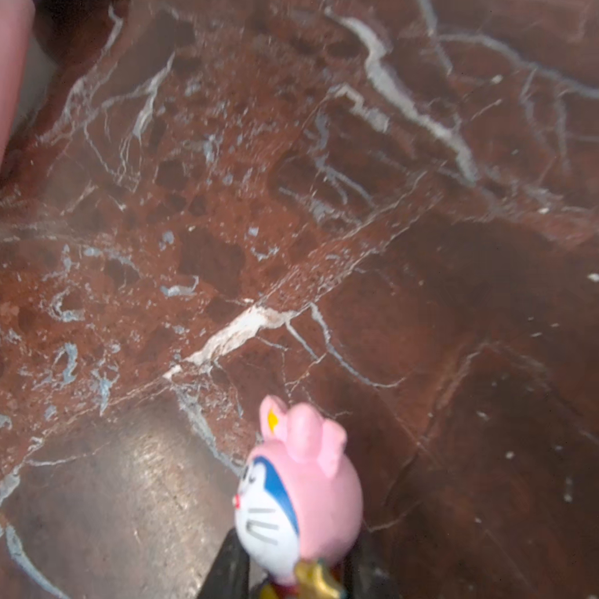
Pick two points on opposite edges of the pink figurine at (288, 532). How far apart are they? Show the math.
Actual span ~ 2.5 cm
Opposite edges: (236, 532), (358, 532)
Span in pixels = 358 - 236 = 122 px
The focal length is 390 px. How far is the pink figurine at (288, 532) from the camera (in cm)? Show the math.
Depth = focal length * actual span / span in pixels = 390 * 2.5 / 122 = 8.0 cm
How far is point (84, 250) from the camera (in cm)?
17.6
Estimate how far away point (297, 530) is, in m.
0.07
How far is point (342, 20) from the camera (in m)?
0.21
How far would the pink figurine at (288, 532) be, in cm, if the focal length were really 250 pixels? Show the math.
Depth = focal length * actual span / span in pixels = 250 * 2.5 / 122 = 5.1 cm
